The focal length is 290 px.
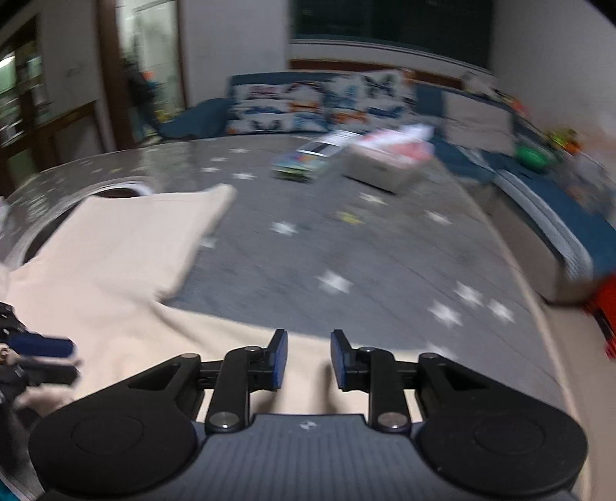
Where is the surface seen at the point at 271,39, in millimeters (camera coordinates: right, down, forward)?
(-261, -1635, 1568)

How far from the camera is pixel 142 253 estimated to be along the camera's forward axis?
0.876ft

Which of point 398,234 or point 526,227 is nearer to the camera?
point 398,234

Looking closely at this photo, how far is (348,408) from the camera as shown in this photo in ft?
0.533

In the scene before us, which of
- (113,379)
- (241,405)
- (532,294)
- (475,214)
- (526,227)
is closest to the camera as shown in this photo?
(241,405)

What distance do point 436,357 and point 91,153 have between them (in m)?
3.076

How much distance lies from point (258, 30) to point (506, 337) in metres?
2.250

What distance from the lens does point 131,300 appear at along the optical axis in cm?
20.7

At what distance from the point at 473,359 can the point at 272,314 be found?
162 mm

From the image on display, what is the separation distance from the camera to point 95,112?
1742 millimetres

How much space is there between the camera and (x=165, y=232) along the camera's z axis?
0.293 metres

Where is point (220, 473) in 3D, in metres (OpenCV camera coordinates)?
(-0.016, 0.037, 0.039)

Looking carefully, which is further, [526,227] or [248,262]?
[526,227]

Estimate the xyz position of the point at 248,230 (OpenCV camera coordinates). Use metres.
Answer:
(-0.065, -0.039, 0.304)

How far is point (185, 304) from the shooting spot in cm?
22.6

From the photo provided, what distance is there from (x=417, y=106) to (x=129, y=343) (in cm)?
214.3

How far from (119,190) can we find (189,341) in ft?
1.239

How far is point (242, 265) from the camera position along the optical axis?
261 mm

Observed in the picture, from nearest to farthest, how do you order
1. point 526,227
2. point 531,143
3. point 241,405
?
1. point 241,405
2. point 526,227
3. point 531,143

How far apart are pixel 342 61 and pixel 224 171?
2047 mm

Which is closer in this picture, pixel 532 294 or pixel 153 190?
pixel 532 294

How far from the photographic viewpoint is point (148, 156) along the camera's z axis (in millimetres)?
518

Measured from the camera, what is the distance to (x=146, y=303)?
0.203 meters
